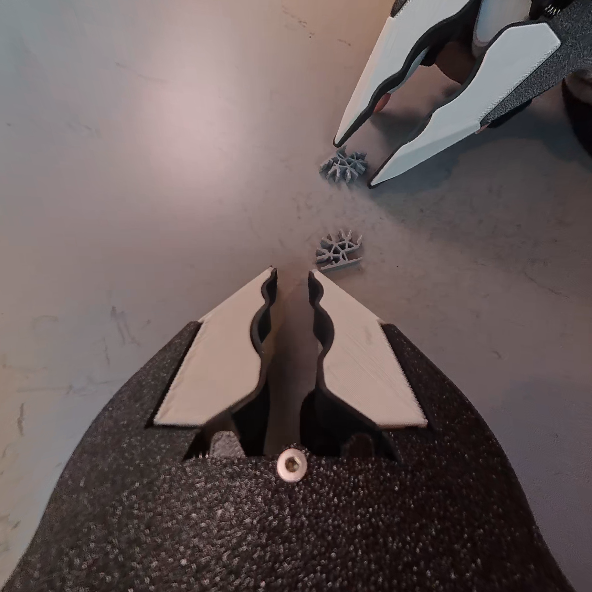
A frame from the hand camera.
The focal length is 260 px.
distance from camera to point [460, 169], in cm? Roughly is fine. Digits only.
20
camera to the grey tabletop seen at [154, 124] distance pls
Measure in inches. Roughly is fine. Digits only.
7
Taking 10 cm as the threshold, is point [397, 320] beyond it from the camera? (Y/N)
Y
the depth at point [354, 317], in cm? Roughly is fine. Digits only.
10
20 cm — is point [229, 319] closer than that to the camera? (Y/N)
Y
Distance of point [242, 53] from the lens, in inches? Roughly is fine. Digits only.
8
